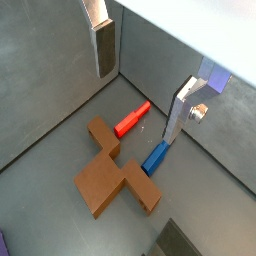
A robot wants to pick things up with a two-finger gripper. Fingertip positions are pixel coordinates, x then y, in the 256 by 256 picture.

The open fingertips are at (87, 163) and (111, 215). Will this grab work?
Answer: Yes

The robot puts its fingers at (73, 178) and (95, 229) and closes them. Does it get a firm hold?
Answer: No

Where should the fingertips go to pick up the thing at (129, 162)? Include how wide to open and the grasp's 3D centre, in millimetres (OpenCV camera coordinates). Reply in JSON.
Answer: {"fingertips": [[79, 206], [118, 165]], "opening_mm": 90, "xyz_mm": [-46, 78, 292]}

